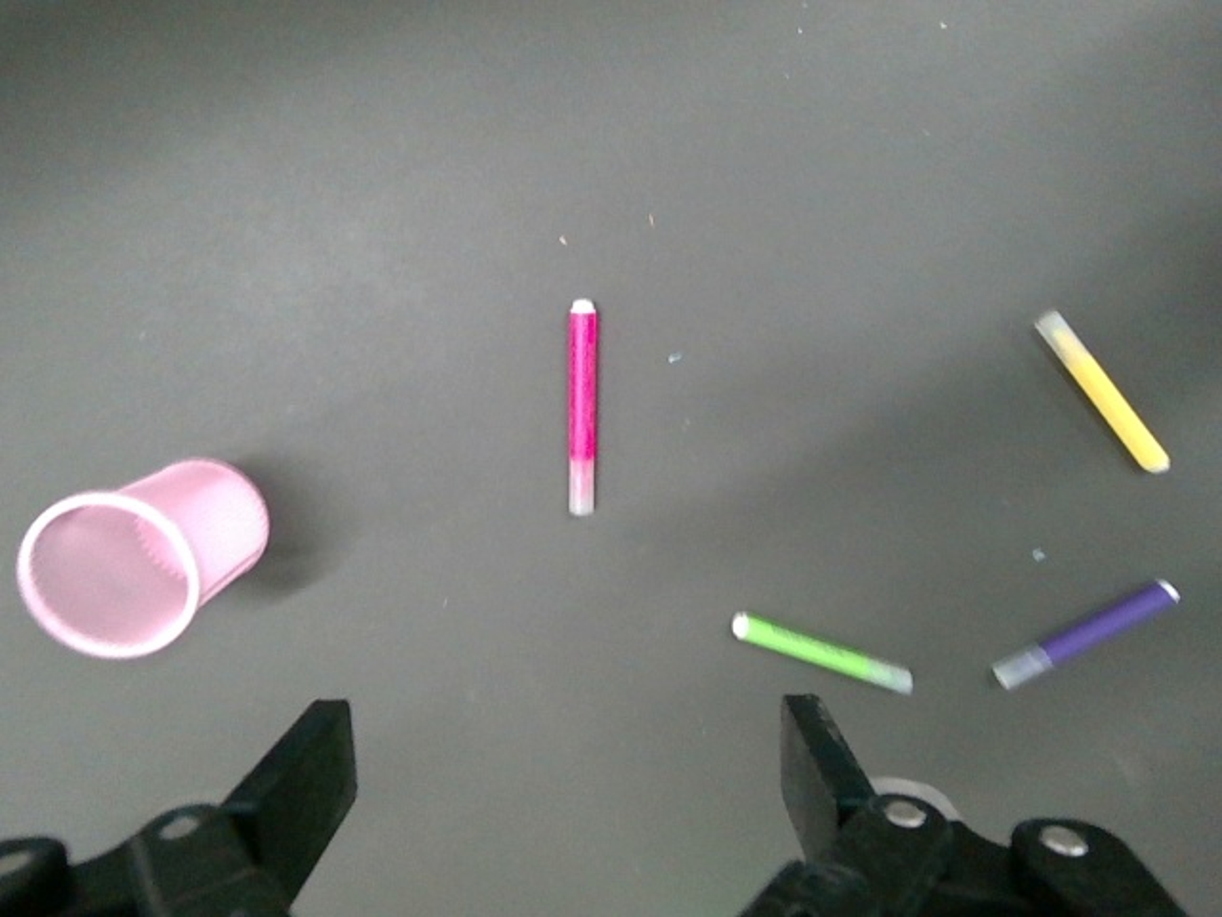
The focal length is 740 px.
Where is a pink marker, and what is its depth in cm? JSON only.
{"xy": [583, 319], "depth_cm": 45.0}
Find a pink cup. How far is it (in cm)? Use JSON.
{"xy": [117, 564], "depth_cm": 44.5}
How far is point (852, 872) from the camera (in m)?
0.09
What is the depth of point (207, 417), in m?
0.46
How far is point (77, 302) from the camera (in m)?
0.44
